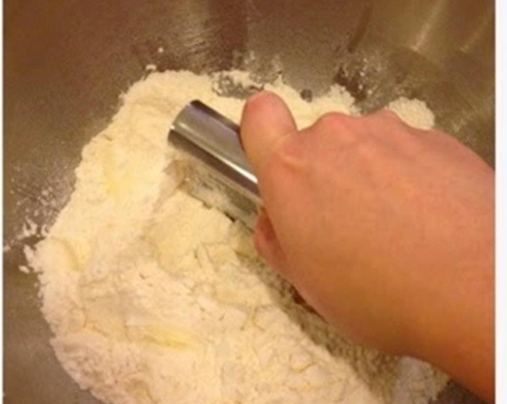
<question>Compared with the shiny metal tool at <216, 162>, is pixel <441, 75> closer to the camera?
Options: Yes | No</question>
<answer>No</answer>
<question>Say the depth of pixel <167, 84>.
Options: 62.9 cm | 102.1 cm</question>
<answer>62.9 cm</answer>
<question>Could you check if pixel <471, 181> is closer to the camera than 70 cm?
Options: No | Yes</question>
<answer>Yes</answer>
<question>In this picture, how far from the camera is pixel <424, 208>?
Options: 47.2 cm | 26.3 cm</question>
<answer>47.2 cm</answer>
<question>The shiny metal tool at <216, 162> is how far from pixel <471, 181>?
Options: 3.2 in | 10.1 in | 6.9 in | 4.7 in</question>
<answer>4.7 in</answer>
